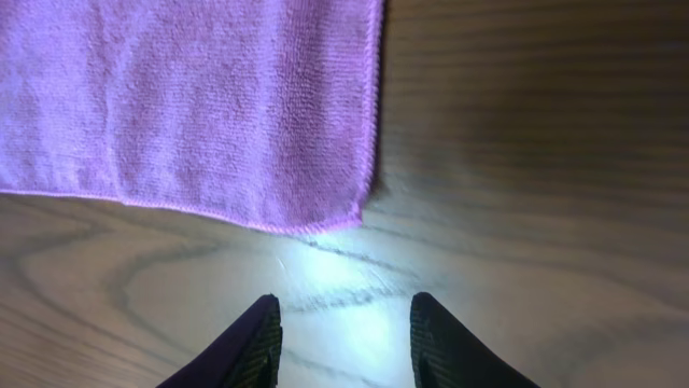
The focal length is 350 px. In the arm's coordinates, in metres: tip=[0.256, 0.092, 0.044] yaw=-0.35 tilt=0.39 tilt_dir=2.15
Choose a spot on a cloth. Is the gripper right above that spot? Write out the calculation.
Cloth: pixel (187, 106)
Going straight down, the gripper lands at: (385, 247)
Offset right in the image ≈ -0.098 m
Offset up in the image ≈ 0.060 m
Image right, in the arm's axes = (cos(yaw), sin(yaw)) = (cos(-0.35), sin(-0.35)) = (0.939, -0.343)
Image up, in the arm's axes = (-sin(yaw), cos(yaw)) = (0.343, 0.939)
Move = offset right × image right + offset up × image up = -0.098 × (0.939, -0.343) + 0.060 × (0.343, 0.939) = (-0.071, 0.090) m
Goal = tip + move = (0.256, 0.092) + (-0.071, 0.090) = (0.185, 0.182) m
Distance to move = √((-0.071)² + 0.090²) = 0.115 m
Lined up (within 0.02 m)? 0.115 ≥ 0.02, so no
